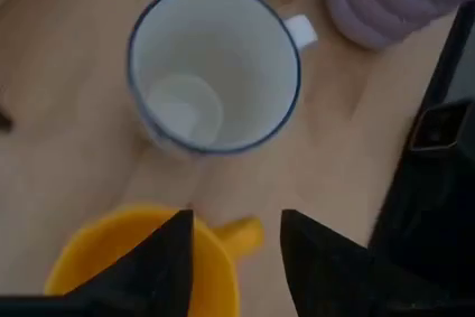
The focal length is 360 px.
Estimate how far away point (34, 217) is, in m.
0.244
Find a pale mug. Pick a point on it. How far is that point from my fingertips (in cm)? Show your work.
Where the fingertips would meet: pixel (242, 228), depth ≈ 11.0 cm
Pale mug: pixel (232, 37), depth ≈ 19.6 cm
Forward = object depth - fingertip depth = 19.6 - 11.0 = 8.6 cm
Right of the fingertips ≈ 0.3 cm
Down from the fingertips ≈ -8.8 cm
Total distance = sqrt(forward^2 + right^2 + down^2) = sqrt(8.6^2 + 0.3^2 + (-8.8)^2) = 12.3 cm
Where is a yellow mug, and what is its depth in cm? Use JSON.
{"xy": [105, 239], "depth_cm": 17.6}
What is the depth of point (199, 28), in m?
0.196
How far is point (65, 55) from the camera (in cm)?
25.7
